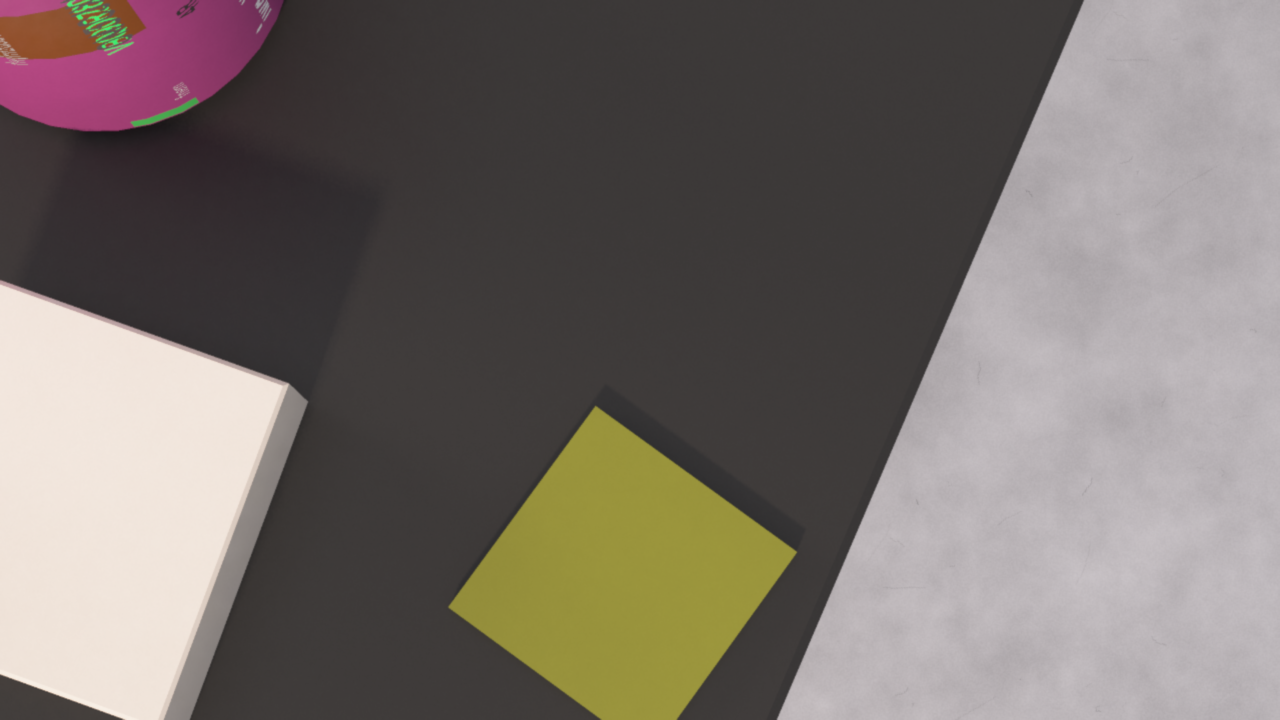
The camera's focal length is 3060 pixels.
dist the tile at pixel (622, 577) to pixel (790, 548)? Answer: Straight line: 3.2 cm.
If I drew a straight line from pixel (211, 388) to pixel (294, 406), how long would it be? Answer: About 2.2 cm apart.
Quick sanity check: pixel (211, 388) more than 22 cm out from the camera? Answer: Yes.
